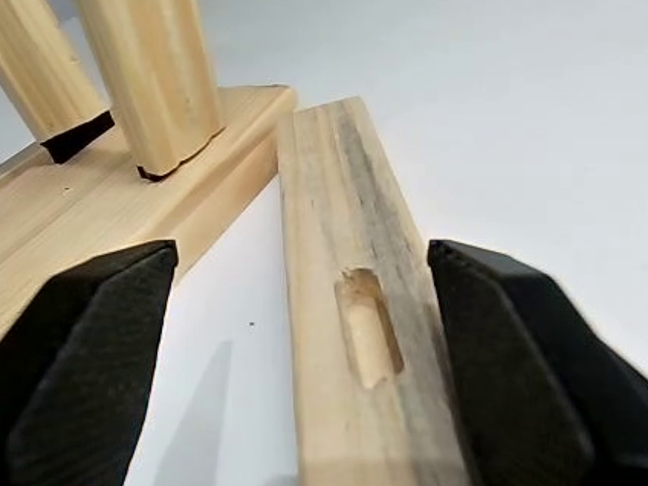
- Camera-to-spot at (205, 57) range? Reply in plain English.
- Estimated at 180mm.
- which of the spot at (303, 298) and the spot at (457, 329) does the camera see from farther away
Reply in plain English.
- The spot at (303, 298), I'd say.
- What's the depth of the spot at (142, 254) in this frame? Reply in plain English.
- 88mm, roughly.
